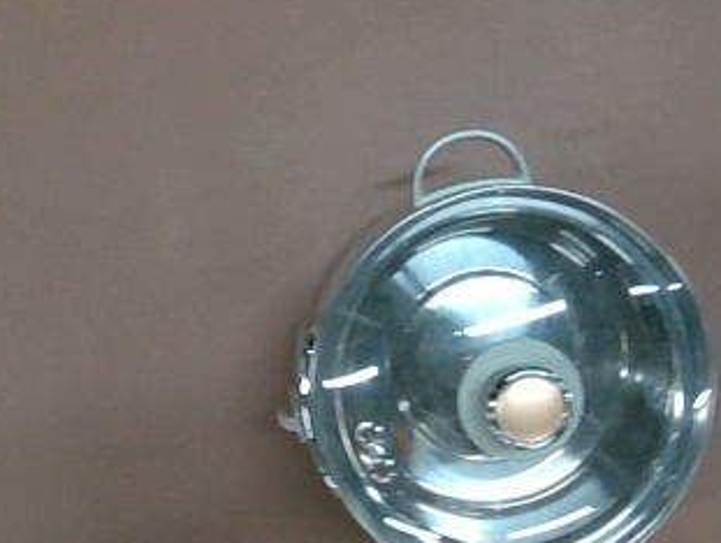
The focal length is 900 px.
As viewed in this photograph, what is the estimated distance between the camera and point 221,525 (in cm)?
66.0

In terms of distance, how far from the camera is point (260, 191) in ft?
2.13

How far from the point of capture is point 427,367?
611mm

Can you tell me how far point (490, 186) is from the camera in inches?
20.93

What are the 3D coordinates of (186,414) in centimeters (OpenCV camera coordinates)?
(-12.6, 10.4, 65.6)

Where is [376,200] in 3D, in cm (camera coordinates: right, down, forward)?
(1.2, -5.1, 65.1)

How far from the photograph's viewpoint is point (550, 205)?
21.07 inches

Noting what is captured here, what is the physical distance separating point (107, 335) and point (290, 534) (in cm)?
19.8

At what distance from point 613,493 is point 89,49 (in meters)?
0.47

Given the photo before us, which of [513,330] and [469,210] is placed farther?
[513,330]

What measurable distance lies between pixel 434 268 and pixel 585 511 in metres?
0.18

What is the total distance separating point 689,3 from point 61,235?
0.48m

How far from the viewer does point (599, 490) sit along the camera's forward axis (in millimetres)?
558

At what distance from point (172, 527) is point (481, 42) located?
0.42 m

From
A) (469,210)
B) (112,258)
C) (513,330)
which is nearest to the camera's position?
(469,210)

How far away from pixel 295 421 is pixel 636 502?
0.22 metres

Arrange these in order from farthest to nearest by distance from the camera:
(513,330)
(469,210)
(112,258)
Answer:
(112,258) → (513,330) → (469,210)

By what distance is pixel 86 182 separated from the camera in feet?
2.13

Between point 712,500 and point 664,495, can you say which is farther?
point 712,500

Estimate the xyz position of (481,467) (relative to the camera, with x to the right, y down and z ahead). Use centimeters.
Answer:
(7.9, 12.9, 58.7)

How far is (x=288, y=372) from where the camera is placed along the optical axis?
2.150 ft

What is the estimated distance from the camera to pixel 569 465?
0.58m

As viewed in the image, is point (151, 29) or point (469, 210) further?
point (151, 29)
